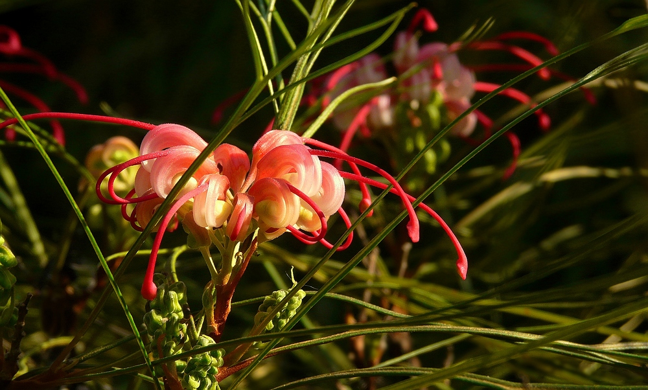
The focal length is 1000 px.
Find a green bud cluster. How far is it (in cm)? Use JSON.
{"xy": [166, 319], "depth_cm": 19.4}
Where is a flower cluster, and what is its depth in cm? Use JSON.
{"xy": [243, 191], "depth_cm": 20.6}
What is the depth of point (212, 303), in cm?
20.5
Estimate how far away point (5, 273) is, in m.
0.20
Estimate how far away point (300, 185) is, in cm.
19.8
